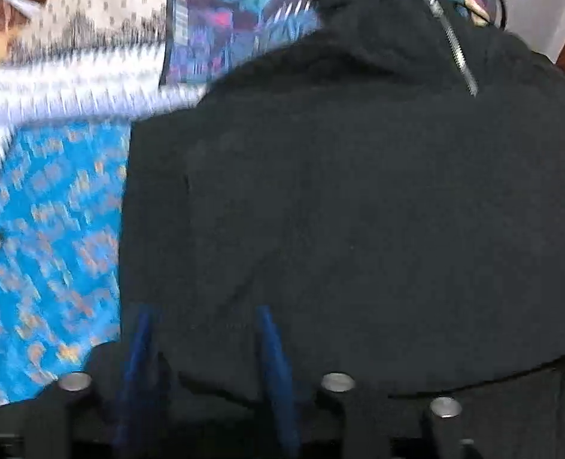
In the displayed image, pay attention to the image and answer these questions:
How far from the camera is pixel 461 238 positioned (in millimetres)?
187

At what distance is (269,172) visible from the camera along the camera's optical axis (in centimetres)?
20.7

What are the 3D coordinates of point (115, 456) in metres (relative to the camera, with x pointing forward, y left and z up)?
(0.057, 0.030, -0.045)

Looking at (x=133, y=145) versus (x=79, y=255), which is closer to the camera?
(x=79, y=255)

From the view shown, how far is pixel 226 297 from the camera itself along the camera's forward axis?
0.173 m

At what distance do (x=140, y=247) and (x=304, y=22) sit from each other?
9.27 inches

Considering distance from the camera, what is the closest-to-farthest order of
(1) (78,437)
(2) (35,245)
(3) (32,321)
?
(1) (78,437) < (3) (32,321) < (2) (35,245)

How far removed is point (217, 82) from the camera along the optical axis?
0.849 ft

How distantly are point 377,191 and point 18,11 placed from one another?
81.0 centimetres

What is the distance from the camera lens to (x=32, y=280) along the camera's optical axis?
200 millimetres

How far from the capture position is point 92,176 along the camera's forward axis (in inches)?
10.17

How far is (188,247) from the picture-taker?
19.6cm

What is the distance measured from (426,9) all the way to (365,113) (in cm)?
13.8

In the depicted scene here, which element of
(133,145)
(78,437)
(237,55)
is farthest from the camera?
(237,55)

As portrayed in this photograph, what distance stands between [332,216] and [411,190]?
2.07 inches

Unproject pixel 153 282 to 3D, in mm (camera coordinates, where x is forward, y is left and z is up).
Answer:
(190, 69, -29)

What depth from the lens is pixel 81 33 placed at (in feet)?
1.061

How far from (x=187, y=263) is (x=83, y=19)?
1.093ft

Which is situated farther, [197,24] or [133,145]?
[197,24]

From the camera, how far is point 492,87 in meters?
0.242

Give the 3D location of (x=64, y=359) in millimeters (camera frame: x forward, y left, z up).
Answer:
(174, 121, -77)

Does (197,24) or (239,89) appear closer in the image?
(239,89)

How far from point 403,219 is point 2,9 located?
0.863 metres
